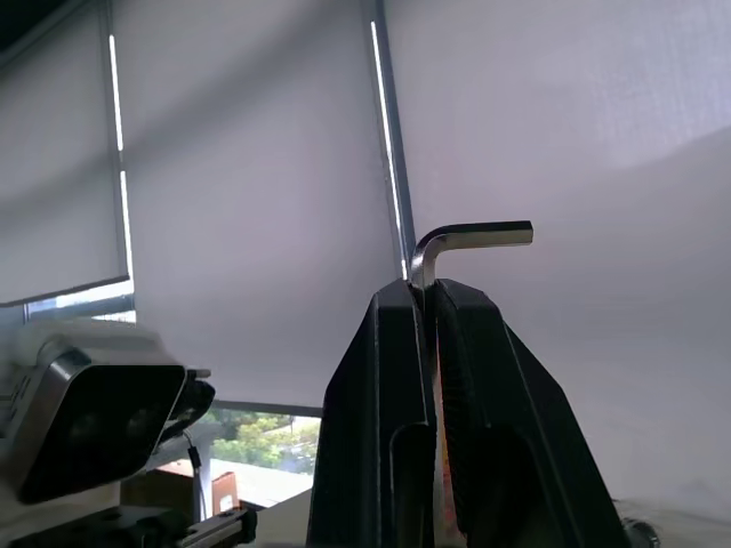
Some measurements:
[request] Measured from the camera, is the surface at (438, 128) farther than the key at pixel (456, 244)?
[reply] Yes.
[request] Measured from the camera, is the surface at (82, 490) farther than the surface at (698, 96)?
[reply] No.
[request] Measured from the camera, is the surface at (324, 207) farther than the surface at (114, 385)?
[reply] Yes.
